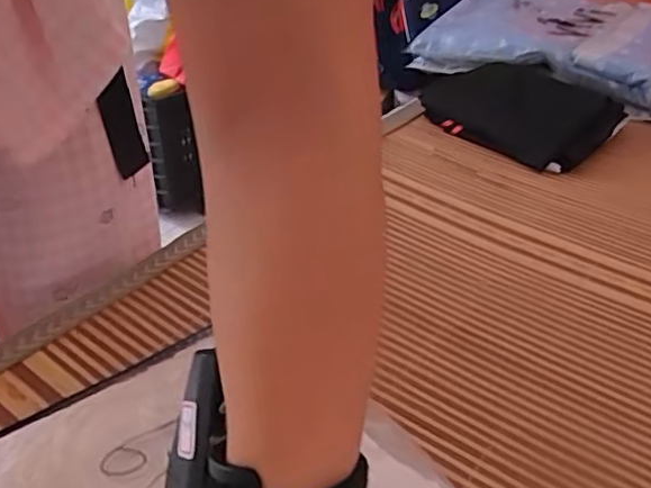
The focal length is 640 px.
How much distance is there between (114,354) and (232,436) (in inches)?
9.25

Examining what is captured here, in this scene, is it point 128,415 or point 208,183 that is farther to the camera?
point 128,415

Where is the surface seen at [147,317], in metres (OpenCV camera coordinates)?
(-0.132, 0.054, 0.498)

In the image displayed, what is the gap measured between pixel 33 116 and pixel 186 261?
16.2 cm

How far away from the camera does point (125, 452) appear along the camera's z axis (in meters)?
0.37

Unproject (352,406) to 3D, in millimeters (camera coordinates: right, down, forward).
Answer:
(11, 62, 250)

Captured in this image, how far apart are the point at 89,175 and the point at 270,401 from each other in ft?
1.14

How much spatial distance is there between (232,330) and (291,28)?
113 millimetres

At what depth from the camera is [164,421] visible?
1.252 ft

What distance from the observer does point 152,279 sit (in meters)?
0.53

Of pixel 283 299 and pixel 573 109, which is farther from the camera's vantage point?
pixel 573 109

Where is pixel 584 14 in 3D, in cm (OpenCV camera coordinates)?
(43.7, -38.9, 103.5)

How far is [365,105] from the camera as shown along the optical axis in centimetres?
22.3

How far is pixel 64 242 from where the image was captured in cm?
53.7

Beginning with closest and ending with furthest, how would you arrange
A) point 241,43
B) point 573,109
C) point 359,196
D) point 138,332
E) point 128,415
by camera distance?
1. point 241,43
2. point 359,196
3. point 128,415
4. point 138,332
5. point 573,109

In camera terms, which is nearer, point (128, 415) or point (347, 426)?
point (347, 426)

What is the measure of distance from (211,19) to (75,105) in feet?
0.96

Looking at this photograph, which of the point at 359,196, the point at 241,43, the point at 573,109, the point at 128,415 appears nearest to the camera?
the point at 241,43

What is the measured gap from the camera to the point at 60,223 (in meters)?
0.53

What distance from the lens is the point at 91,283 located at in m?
0.55

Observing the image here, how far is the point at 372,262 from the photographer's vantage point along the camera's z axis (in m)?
0.24

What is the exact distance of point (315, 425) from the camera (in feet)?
0.81

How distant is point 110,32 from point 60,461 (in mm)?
270
